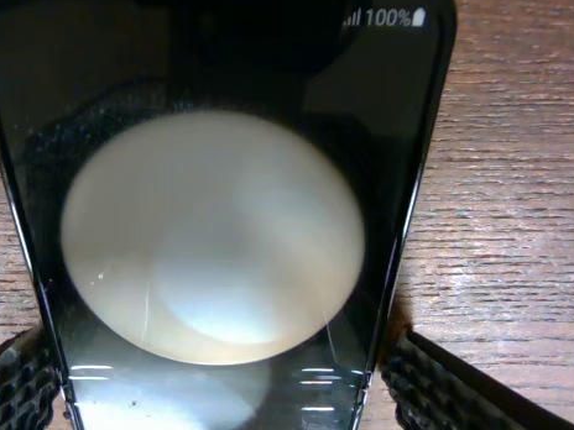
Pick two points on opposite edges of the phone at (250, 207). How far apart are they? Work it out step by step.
True size ~ 7.6 cm
Opposite edges: (11, 207), (412, 207)
Apparent size = 412 - 11 = 401 px
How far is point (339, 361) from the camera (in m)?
0.089
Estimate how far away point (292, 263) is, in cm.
7.5
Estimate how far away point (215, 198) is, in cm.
7.0
